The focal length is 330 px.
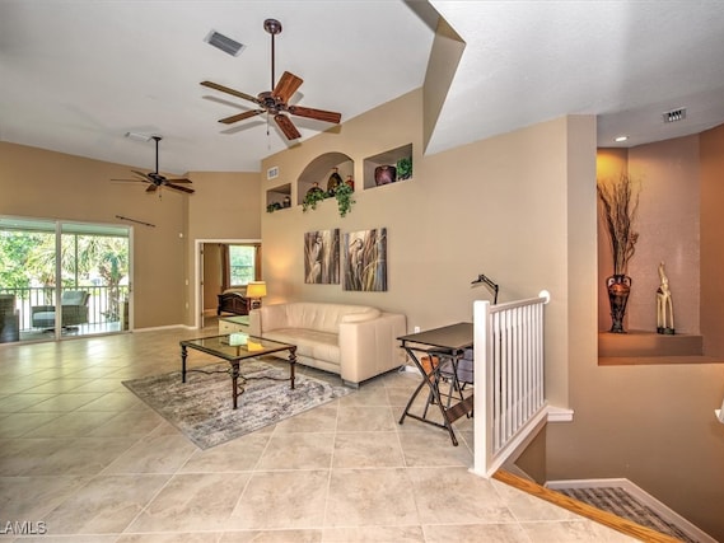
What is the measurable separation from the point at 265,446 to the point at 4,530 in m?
1.31

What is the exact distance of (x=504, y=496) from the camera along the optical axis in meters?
1.84

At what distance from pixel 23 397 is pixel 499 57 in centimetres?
524

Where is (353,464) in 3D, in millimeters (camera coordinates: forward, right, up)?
(2169, -57, -1282)

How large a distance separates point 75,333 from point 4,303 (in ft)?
3.84

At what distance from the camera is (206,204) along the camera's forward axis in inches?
290

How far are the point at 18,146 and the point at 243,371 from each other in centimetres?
577

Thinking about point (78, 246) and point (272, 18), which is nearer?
point (272, 18)

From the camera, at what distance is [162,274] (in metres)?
7.34

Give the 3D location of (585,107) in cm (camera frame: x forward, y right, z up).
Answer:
(285, 197, 144)

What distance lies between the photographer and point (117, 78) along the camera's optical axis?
381 centimetres

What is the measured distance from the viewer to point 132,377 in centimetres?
399

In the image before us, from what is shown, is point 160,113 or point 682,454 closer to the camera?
point 682,454

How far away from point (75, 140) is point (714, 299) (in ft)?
30.4

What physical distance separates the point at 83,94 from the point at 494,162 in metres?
5.08

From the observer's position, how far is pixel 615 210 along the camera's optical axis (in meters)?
4.02

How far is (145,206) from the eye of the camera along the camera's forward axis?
7.11m

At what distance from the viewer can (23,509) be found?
1.78 metres

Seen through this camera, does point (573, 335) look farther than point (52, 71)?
No

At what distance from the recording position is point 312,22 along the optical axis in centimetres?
289

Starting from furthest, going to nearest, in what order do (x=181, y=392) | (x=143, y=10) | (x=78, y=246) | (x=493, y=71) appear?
(x=78, y=246), (x=181, y=392), (x=143, y=10), (x=493, y=71)

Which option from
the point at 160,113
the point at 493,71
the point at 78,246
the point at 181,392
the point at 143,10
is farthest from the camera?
the point at 78,246

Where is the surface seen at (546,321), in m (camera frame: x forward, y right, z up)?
(3.08, 1.75, -0.47)
